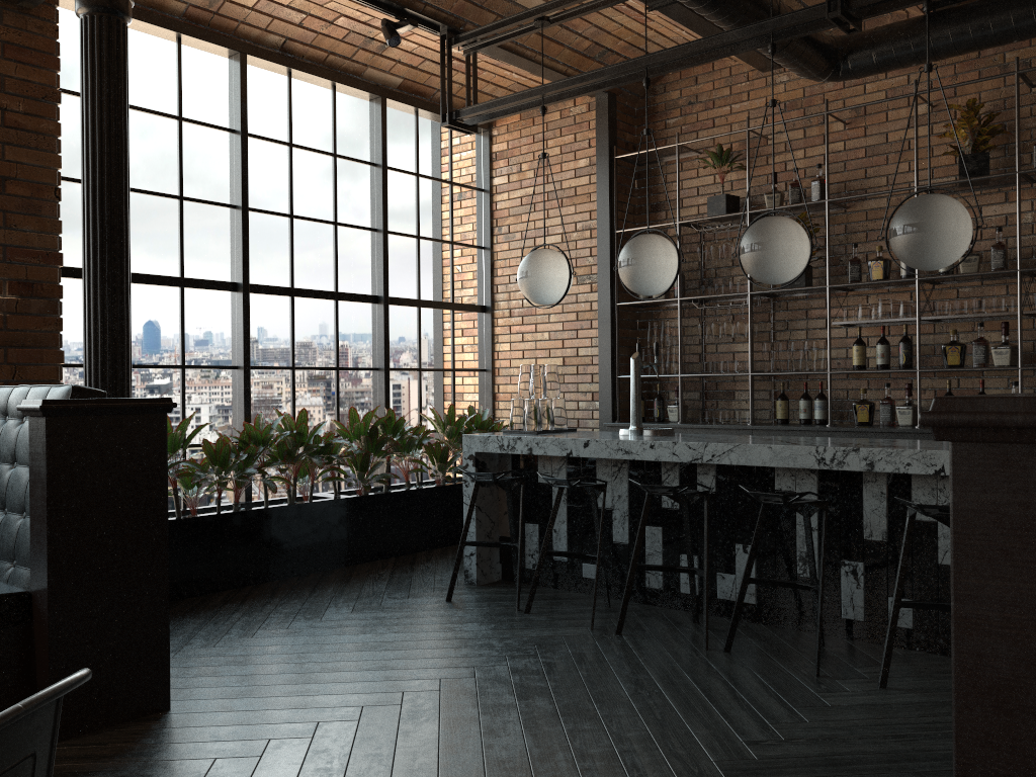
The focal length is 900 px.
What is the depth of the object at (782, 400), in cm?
633.9
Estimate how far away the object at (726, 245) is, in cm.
668.7
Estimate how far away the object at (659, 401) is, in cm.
696.0
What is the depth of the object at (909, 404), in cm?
576.6
